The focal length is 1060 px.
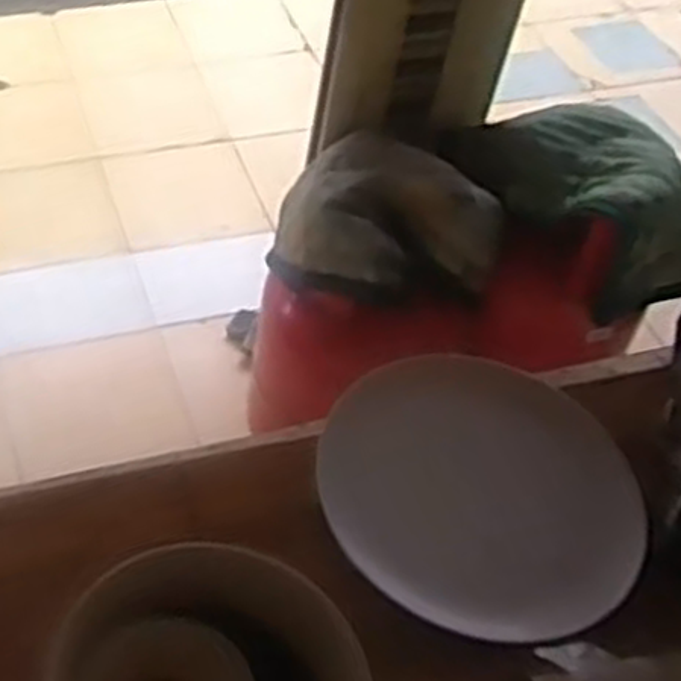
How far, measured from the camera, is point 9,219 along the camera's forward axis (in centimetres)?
207.4

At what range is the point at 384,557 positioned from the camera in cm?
72.5

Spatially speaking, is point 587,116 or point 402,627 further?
point 587,116

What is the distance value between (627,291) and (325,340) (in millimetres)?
410

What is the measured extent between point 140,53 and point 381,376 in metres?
1.807

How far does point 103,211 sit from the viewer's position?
2.089 meters

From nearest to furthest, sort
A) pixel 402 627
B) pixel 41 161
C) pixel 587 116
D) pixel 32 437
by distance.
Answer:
1. pixel 402 627
2. pixel 587 116
3. pixel 32 437
4. pixel 41 161

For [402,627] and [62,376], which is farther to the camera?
[62,376]

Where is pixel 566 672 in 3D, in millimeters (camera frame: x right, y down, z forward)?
(132, 199, 696)

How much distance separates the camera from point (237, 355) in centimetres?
184.7

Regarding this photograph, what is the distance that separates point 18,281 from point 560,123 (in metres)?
0.985

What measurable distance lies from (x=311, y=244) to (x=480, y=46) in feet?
1.218

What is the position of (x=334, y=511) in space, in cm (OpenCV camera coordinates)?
(-0.6, 11.5, 74.5)

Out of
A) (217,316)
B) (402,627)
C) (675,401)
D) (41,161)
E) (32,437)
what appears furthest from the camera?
(41,161)

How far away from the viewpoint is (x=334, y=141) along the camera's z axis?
4.912ft

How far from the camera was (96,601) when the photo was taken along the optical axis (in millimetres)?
601

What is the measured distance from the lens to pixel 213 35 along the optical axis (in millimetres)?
2508

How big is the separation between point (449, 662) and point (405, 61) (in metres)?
0.964

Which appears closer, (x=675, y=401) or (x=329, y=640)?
(x=329, y=640)

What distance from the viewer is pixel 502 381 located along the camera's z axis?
0.825m

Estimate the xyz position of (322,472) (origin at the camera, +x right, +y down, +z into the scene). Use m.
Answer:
(-0.015, 0.091, 0.760)

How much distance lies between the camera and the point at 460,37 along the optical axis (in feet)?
4.798

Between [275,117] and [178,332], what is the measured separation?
68.4 centimetres
